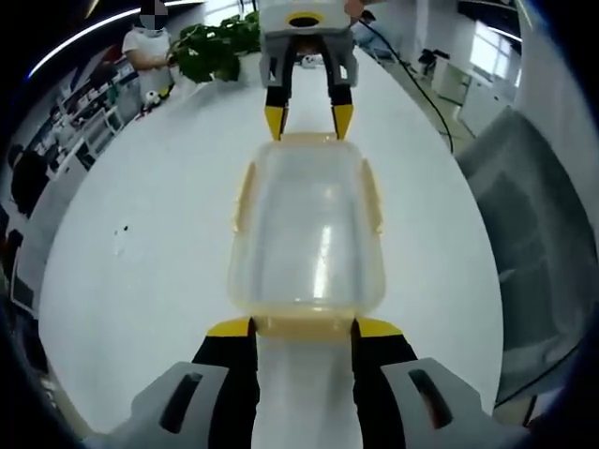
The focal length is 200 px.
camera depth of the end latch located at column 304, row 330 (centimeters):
11
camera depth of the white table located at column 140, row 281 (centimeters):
20
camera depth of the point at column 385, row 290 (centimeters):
18
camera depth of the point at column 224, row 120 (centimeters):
39
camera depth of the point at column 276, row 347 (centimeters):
16
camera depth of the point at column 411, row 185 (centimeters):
25
